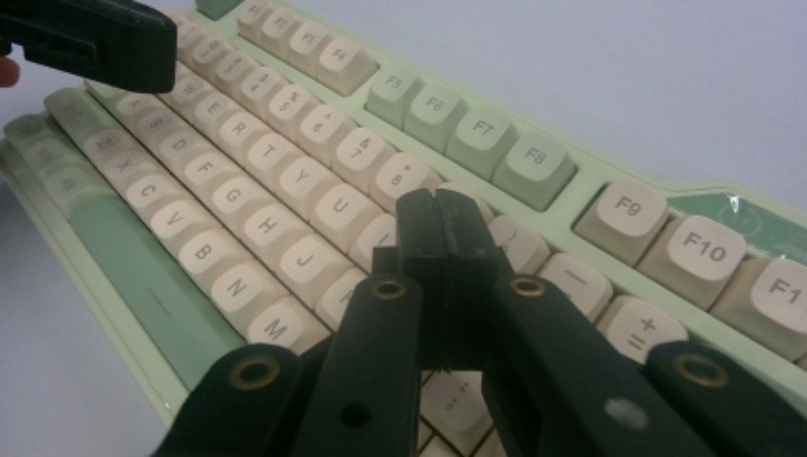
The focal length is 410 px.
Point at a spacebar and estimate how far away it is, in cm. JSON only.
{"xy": [195, 337], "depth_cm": 11.5}
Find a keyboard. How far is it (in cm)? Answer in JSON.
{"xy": [208, 193], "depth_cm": 13.9}
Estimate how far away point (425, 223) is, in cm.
8.7
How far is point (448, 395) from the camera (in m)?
0.096
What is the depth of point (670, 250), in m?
0.098
